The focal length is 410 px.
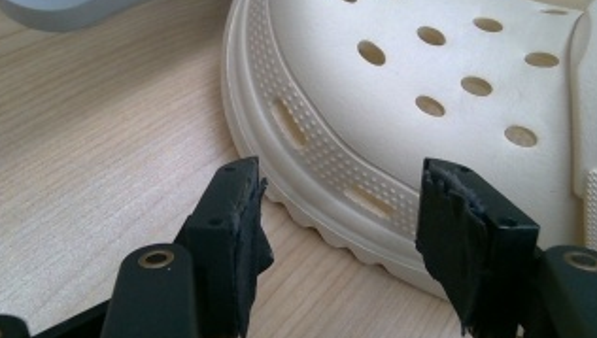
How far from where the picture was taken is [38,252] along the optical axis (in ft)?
0.444

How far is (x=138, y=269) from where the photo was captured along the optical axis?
0.226 ft

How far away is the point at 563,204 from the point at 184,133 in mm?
134

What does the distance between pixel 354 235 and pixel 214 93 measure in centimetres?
8.3

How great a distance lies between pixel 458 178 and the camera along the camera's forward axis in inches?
3.59

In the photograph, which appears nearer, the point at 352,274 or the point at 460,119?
the point at 460,119

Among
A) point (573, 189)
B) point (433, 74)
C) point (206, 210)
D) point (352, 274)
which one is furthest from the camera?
point (352, 274)

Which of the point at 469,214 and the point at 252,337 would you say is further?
the point at 252,337

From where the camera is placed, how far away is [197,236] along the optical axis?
0.074 m

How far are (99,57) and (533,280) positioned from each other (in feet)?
0.550

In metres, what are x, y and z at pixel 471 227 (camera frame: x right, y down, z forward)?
(0.034, 0.011, 0.079)

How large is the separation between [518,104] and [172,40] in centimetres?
13.9

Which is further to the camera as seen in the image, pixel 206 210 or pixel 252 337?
pixel 252 337

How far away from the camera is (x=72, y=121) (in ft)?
0.506

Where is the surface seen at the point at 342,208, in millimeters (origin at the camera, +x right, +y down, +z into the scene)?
(16, 15, 151)

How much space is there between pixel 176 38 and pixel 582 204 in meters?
0.164

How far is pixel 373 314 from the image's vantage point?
0.531 ft

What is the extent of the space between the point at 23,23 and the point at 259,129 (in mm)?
103

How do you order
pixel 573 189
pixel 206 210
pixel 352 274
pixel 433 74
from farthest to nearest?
pixel 352 274
pixel 433 74
pixel 573 189
pixel 206 210

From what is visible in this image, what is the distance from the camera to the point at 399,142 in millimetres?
125

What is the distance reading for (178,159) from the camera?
0.528 ft

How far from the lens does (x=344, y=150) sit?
0.139 metres

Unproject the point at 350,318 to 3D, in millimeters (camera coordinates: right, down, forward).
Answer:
(20, 59, 158)
